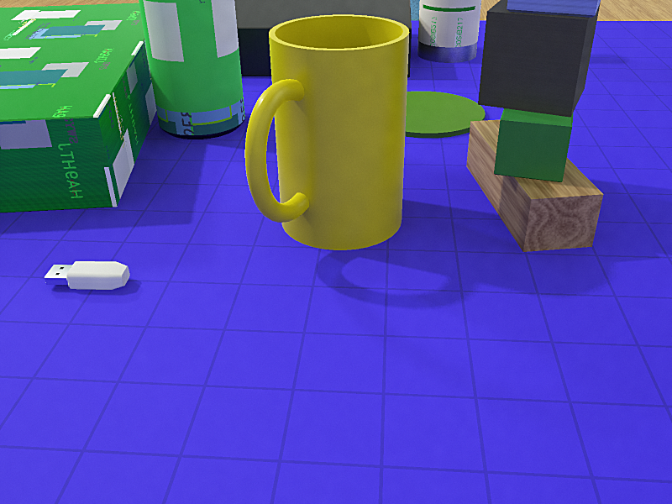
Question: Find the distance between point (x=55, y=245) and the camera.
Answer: I'd estimate 37.5 cm.

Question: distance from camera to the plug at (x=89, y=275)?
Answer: Looks like 33.3 cm.

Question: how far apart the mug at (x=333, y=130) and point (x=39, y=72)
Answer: About 24.1 cm apart.

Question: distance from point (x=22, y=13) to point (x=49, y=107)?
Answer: approx 27.0 cm

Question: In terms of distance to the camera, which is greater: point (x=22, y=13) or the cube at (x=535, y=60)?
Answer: It would be point (x=22, y=13).

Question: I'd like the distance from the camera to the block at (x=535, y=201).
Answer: 34.5 cm from the camera.

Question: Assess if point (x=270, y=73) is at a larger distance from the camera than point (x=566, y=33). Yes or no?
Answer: yes

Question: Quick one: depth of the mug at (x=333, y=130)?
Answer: About 32.9 cm from the camera.

